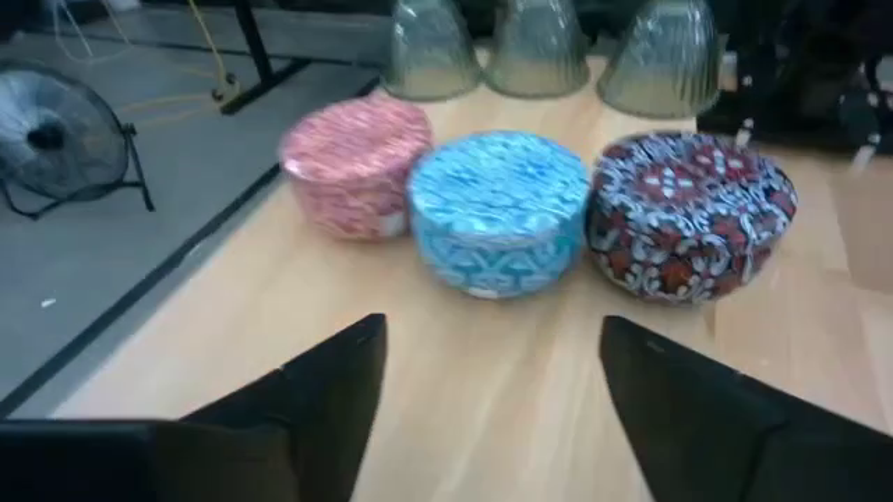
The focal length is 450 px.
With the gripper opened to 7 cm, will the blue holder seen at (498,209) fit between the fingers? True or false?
true
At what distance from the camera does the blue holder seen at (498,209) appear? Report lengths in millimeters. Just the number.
148
